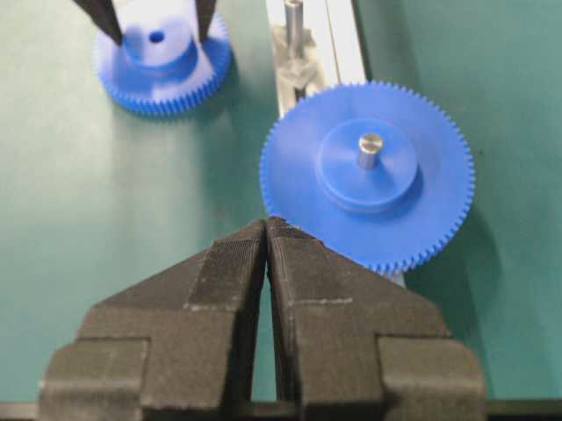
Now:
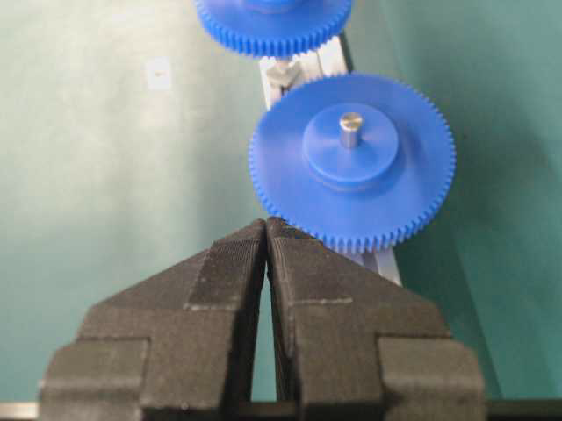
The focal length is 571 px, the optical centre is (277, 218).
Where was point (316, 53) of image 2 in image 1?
[333, 51]
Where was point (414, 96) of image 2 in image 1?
[435, 115]
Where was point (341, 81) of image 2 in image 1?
[360, 92]
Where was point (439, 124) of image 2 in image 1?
[460, 146]
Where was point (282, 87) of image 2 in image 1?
[296, 89]
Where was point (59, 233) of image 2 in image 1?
[55, 229]
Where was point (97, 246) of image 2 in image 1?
[94, 246]
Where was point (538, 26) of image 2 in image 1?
out of view
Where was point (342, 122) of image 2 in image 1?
[361, 142]
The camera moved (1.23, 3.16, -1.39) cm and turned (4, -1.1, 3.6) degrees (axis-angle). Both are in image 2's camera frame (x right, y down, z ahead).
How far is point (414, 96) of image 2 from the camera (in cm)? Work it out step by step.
Same point in image 1: (435, 115)
Lens distortion: small
Corrected for the turn = (435, 115) rotated by (-4, 1.1, -3.6) degrees = (440, 145)
Disparity in y = 145 - 96 = 49 px
Pixels from centre = 145 - 218 = -73 px
Depth = (focal length * move down - pixels from centre * move ahead) / disparity = (571 * 3.16 - (-73) * (-1.39)) / 49 = (1804.36 - 101.47) / 49 = 1702.89 / 49 = 34.8 cm
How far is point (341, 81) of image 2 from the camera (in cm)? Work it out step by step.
Same point in image 1: (360, 92)
Lens distortion: small
Corrected for the turn = (360, 92) rotated by (-4, 1.1, -3.6) degrees = (363, 128)
Disparity in y = 128 - 81 = 47 px
Pixels from centre = 128 - 218 = -90 px
Depth = (focal length * move down - pixels from centre * move ahead) / disparity = (571 * 3.16 - (-90) * (-1.39)) / 47 = (1804.36 - 125.1) / 47 = 1679.26 / 47 = 35.7 cm
